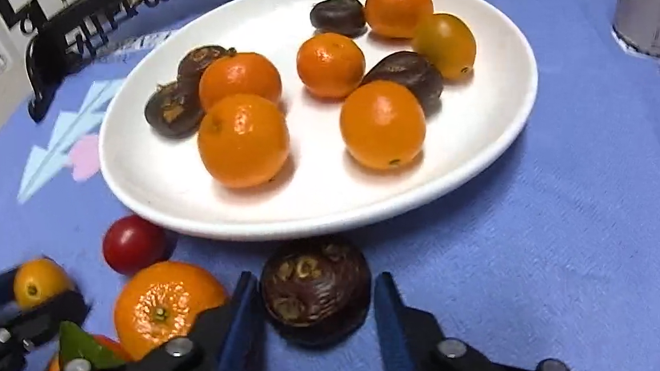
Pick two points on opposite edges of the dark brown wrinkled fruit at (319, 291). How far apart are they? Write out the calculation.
Actual span ≈ 3.7 cm
Edges: (264, 303), (371, 281)
Span in pixels = √((371 − 264)² + (303 − 281)²) = 109 px
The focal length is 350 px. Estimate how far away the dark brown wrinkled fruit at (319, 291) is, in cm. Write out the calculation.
Distance = focal length × actual span ÷ span in pixels = 350 × 3.7 ÷ 109 = 11.9 cm
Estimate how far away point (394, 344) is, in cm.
9.0
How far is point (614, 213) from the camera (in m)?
0.116
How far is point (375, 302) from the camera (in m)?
0.120
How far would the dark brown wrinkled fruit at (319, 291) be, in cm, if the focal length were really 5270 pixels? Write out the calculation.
Distance = focal length × actual span ÷ span in pixels = 5270 × 3.7 ÷ 109 = 178.9 cm
